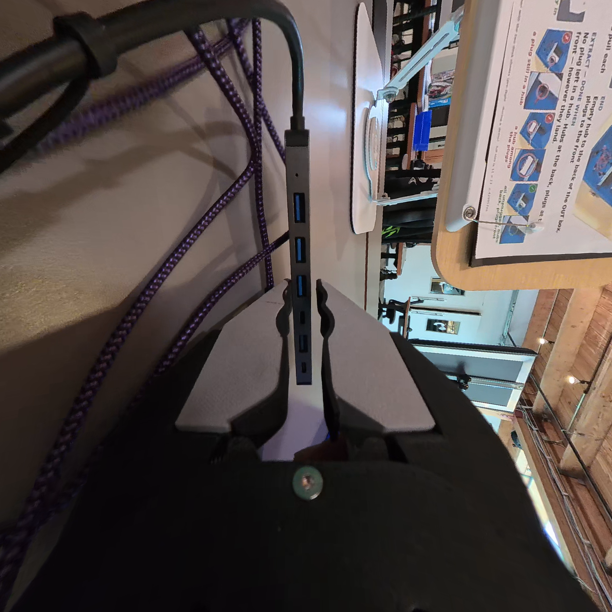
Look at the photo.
what depth is the point at (281, 251) at
[metres] Roughly is fine. Answer in JSON. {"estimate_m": 0.16}
At what distance from the camera does the point at (501, 228) appear? [metres] Roughly is fine. Answer in JSON. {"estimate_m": 0.25}
Which has the larger depth value, the point at (163, 228) or the point at (27, 463)? Answer in JSON. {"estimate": "point at (163, 228)"}
From where this photo was taken, how far away is the point at (128, 3)? [metres] Roughly is fine. Answer in JSON. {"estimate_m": 0.07}
So how far away from us is the point at (138, 25) in this picture? [metres] Roughly is fine. Answer in JSON. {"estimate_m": 0.05}
i need the depth for the point at (50, 197)
[metres] Roughly is fine. Answer in JSON. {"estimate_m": 0.06}
